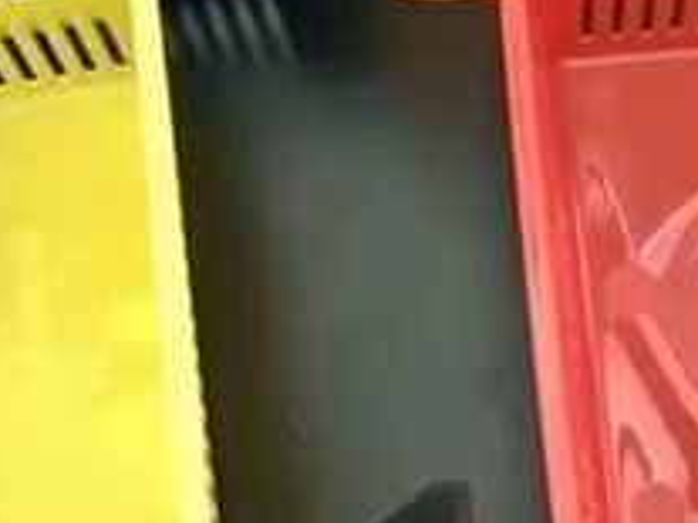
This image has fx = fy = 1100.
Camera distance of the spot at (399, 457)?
23.7 centimeters
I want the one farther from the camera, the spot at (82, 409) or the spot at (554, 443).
the spot at (82, 409)
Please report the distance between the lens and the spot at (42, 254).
26.5 centimeters
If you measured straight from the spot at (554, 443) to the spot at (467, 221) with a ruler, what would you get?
9.2 centimeters
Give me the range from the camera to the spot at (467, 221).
25.7 centimeters
